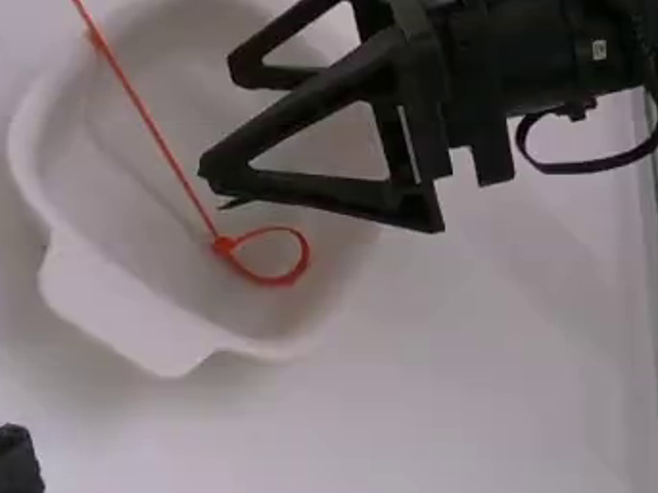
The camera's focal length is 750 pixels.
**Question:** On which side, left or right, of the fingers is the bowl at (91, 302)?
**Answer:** Left.

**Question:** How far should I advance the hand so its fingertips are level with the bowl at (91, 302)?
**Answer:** 12.4 centimetres.

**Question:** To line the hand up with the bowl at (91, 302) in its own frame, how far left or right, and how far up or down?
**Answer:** 9.8 centimetres to the left, then 6.1 centimetres down.

